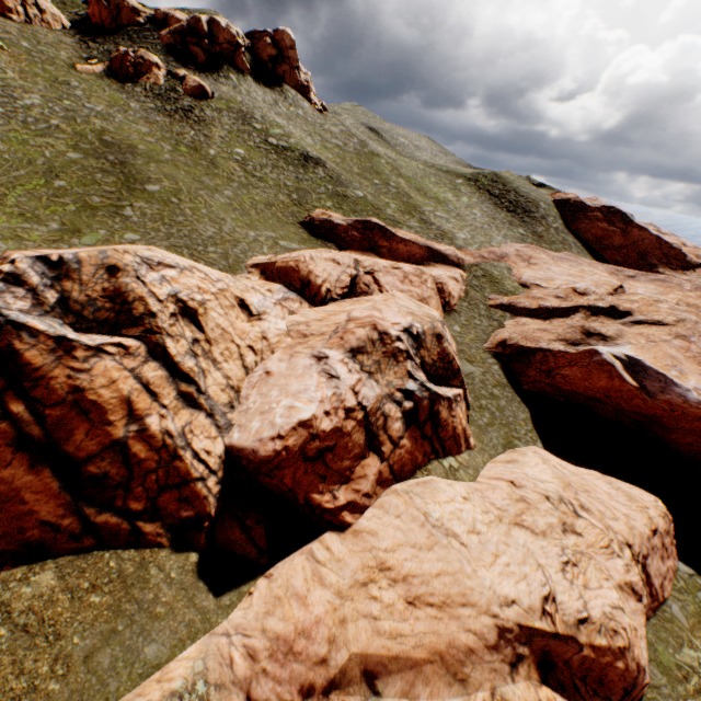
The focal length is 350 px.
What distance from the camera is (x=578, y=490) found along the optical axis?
773 inches

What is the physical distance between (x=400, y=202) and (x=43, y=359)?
141 feet

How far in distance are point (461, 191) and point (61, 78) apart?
53.3 meters

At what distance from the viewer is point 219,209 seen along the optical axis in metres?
31.2

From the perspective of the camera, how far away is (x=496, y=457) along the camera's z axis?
2266 centimetres

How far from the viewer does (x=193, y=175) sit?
3366 centimetres

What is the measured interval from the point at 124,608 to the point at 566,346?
30378 millimetres

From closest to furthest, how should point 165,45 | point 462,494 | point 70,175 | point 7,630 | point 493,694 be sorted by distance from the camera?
point 7,630 → point 493,694 → point 462,494 → point 70,175 → point 165,45

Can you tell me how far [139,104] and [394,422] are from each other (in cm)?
4660

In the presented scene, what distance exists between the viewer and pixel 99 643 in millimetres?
11320

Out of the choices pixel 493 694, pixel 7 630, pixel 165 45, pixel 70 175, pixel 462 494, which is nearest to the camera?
pixel 7 630

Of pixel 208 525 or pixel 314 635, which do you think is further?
pixel 208 525

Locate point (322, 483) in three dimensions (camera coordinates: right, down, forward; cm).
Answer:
(-125, 595, 1566)

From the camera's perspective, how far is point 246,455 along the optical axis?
14797mm

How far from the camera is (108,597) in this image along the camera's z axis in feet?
40.0

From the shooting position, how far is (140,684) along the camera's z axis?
11.0 m

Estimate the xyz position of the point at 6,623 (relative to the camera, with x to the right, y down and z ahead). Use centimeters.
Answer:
(-1090, 864, 1109)

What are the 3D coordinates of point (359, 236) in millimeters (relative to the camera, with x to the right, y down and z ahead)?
(951, -11695, 35812)

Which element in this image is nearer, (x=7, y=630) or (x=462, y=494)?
(x=7, y=630)

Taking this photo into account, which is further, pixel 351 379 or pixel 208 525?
pixel 351 379

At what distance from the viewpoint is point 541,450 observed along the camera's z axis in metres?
23.8

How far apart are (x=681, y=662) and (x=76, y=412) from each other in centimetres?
2923

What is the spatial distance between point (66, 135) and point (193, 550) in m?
37.3
